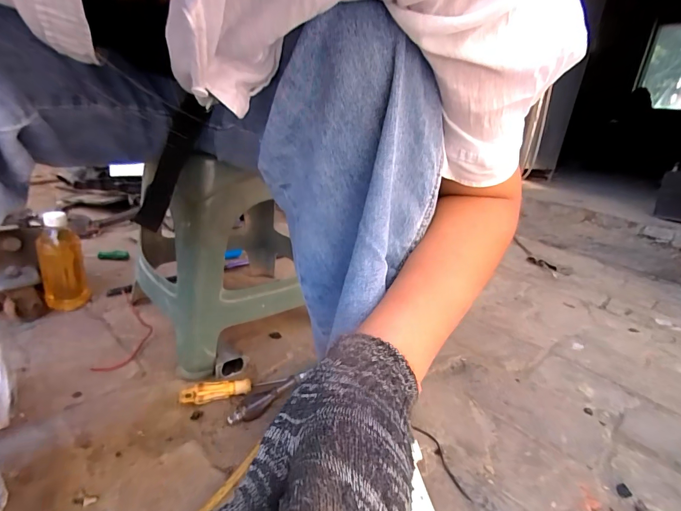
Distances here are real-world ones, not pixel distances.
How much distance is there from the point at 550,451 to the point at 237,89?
58.8 centimetres

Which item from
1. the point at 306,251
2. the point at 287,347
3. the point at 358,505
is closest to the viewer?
the point at 358,505

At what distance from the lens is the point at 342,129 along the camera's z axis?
249 millimetres

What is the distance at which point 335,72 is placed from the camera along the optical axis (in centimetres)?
23.6

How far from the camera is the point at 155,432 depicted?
504 millimetres

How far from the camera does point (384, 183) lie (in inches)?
9.43

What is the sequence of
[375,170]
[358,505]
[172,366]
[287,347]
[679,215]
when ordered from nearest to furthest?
[358,505]
[375,170]
[172,366]
[287,347]
[679,215]

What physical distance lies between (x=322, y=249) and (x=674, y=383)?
79.0 centimetres

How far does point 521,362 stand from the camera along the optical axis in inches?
28.20

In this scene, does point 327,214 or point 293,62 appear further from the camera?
point 327,214

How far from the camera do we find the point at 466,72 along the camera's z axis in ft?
0.760

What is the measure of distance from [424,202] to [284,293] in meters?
0.420

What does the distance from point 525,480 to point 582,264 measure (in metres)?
1.115

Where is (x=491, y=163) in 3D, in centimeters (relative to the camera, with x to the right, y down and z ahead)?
(11.3, -6.9, 28.2)

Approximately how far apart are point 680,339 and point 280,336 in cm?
92.1

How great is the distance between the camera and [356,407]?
0.576 feet

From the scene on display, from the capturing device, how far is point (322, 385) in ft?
0.633

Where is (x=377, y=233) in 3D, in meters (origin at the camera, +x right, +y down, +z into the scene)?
(0.024, -0.015, 0.246)

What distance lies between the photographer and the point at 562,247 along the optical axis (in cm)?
147.6

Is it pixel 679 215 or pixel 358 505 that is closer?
pixel 358 505

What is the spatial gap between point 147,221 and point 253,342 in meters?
0.292

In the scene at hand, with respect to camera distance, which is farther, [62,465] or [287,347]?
[287,347]

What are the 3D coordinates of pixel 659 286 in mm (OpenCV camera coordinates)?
(1001, 96, 1165)
